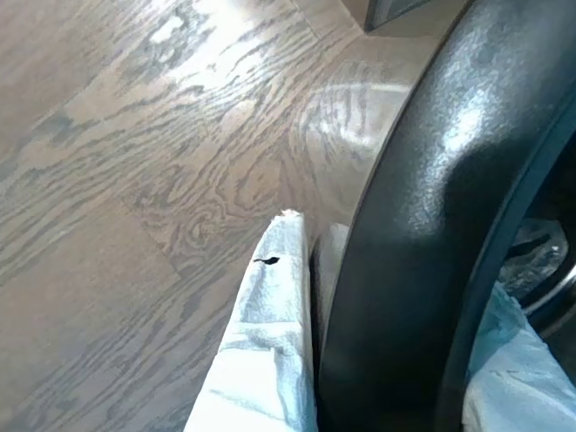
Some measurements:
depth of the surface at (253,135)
68.9 cm or so.
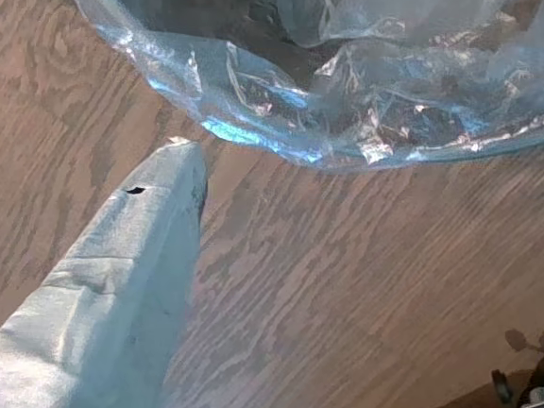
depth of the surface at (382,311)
54.9 cm or so.
